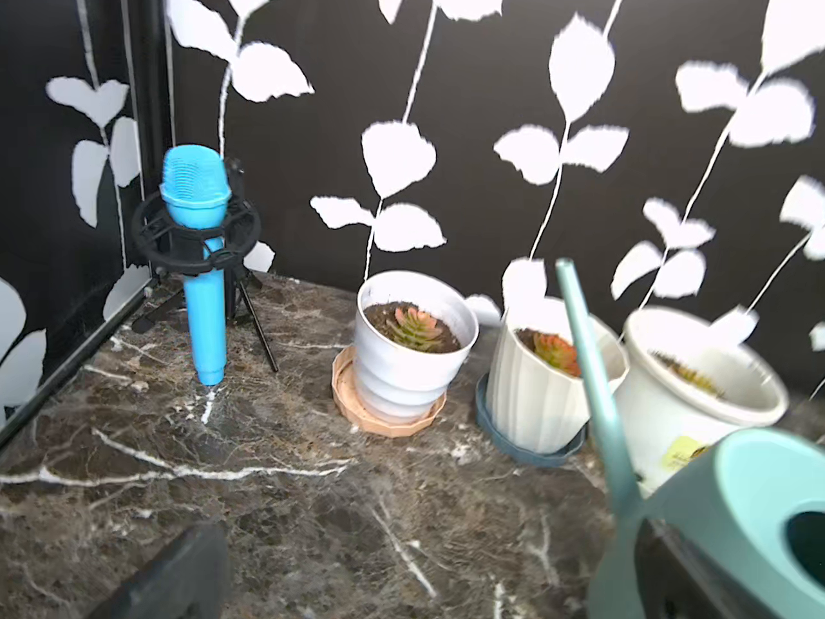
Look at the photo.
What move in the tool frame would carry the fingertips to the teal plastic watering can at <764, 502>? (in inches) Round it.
The TCP reaches the teal plastic watering can at <764, 502> after a tool-frame translation of 6 in right, 4 in down and 3 in forward.
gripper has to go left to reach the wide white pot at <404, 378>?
Yes.
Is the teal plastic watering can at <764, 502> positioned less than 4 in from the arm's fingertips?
No.
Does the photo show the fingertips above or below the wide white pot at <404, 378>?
In the photo, the fingertips are below the wide white pot at <404, 378>.
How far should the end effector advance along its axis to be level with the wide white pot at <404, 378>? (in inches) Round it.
Looking down the gripper's axis, the fingertips are behind the wide white pot at <404, 378> by 11 in.
